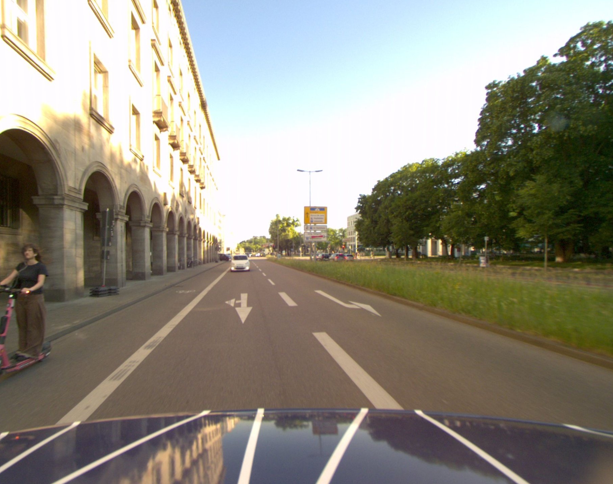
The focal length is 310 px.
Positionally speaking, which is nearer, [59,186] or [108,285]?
[59,186]

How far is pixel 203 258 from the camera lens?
120 ft

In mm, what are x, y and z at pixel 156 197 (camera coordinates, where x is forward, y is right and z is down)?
(17298, -9088, -2676)

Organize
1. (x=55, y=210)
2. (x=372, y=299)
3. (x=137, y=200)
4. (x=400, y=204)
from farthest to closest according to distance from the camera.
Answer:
1. (x=400, y=204)
2. (x=137, y=200)
3. (x=372, y=299)
4. (x=55, y=210)

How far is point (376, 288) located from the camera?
10893 mm

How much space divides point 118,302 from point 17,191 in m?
6.36

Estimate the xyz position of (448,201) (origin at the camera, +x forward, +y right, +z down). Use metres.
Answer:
(41.82, 17.17, -4.94)

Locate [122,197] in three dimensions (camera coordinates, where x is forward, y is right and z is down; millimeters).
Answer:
(12311, -8046, -1919)

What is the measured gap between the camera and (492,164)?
31650 millimetres

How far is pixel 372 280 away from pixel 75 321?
9.57m

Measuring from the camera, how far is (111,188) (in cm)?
1127

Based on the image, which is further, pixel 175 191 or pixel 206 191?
pixel 206 191

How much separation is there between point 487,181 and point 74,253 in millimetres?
39838

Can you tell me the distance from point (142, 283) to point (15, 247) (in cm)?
552

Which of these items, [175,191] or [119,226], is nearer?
[119,226]

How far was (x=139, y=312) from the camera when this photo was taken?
27.2 ft

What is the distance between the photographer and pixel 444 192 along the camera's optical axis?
41078 mm

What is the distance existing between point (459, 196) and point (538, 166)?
908cm

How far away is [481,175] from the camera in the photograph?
3341 cm

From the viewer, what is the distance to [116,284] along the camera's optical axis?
11626 mm

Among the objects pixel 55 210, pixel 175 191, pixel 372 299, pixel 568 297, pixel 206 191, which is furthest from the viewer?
pixel 206 191

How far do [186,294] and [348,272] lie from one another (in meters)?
7.69

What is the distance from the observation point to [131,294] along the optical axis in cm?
1086
